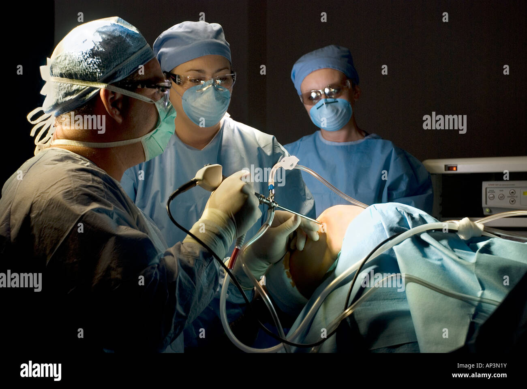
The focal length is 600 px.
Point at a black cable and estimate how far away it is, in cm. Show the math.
Position in the image: (230, 274)
Edge pixels: (170, 196), (298, 347)
Apparent size = √((298 - 170)² + (347 - 196)²) = 198 px
Actual size ≈ 33.0 cm
Distance = focal length × actual size / apparent size = 600 × 33.0 / 198 = 100.0 cm
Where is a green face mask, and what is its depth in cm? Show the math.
Position in the image: (147, 139)
Edge pixels: (52, 77), (174, 131)
Apparent size = √((174 - 52)² + (131 - 77)²) = 133 px
Actual size ≈ 24.8 cm
Distance = focal length × actual size / apparent size = 600 × 24.8 / 133 = 111.9 cm
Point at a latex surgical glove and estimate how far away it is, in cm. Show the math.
Position in the image: (227, 214)
Edge pixels: (207, 245), (248, 172)
Apparent size = √((248 - 207)² + (245 - 172)²) = 84 px
Actual size ≈ 14.3 cm
Distance = focal length × actual size / apparent size = 600 × 14.3 / 84 = 102.1 cm
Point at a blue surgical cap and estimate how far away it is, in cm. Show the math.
Position in the image: (86, 64)
Edge pixels: (31, 129), (131, 24)
Apparent size = √((131 - 31)² + (129 - 24)²) = 145 px
Actual size ≈ 25.2 cm
Distance = focal length × actual size / apparent size = 600 × 25.2 / 145 = 104.3 cm
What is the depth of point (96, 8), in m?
1.37
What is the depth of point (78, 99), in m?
1.05
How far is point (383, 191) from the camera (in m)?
1.64
